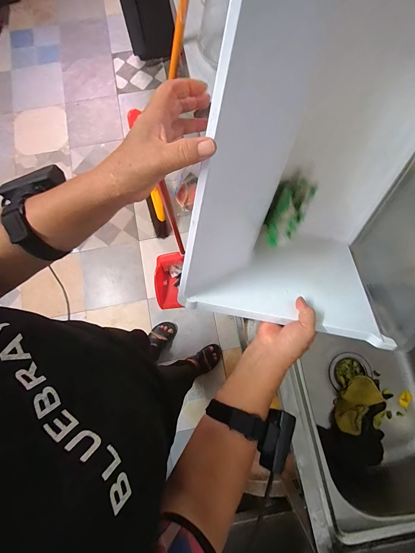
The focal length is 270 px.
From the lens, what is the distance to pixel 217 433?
1.061ft

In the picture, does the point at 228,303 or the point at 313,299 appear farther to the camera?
the point at 313,299

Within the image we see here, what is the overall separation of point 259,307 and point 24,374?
0.956 feet

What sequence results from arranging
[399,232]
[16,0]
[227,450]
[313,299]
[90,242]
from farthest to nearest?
[16,0]
[90,242]
[399,232]
[313,299]
[227,450]

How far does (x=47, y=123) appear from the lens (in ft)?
4.96

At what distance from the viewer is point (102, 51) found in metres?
1.54

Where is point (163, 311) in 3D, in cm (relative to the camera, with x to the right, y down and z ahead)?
(-21.2, 16.9, 127.8)

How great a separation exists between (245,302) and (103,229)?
1.14 m

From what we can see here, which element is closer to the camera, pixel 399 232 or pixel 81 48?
pixel 399 232

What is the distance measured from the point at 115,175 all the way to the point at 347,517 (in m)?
0.69

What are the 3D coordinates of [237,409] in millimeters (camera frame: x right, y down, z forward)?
(38, 165, 333)

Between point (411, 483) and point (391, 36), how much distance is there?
2.643 ft

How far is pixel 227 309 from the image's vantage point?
1.270 feet

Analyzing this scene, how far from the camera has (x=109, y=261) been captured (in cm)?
133.2

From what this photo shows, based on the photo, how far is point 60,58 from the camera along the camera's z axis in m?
1.60

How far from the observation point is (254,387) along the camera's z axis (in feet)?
1.14

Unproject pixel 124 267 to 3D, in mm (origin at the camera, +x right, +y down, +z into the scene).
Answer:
(-412, -45, 1328)

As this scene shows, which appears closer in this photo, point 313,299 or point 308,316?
point 308,316

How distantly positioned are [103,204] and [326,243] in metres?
0.45

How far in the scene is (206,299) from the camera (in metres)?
0.38

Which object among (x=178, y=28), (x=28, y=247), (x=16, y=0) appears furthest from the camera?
(x=16, y=0)

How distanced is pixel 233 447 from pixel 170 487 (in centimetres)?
8.5

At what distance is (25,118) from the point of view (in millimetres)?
1466
